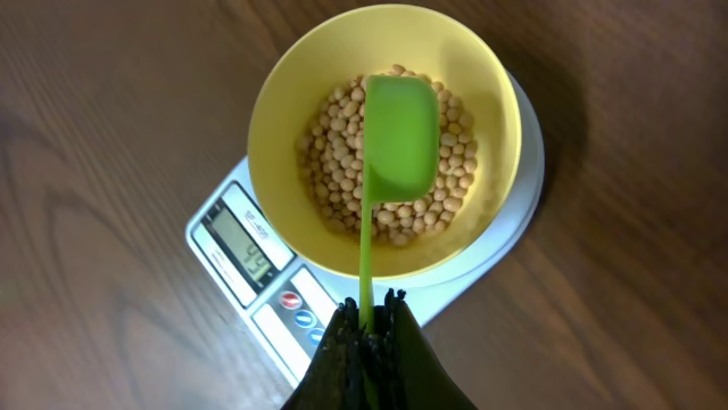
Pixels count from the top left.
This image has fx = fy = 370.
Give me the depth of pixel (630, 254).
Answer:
203 mm.
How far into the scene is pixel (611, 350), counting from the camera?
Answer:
202 mm.
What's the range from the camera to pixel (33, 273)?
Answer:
310 mm.
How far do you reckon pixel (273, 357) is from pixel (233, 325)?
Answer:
44 mm.
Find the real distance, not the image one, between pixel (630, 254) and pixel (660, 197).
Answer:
35 mm.
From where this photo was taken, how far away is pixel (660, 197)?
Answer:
201 mm.
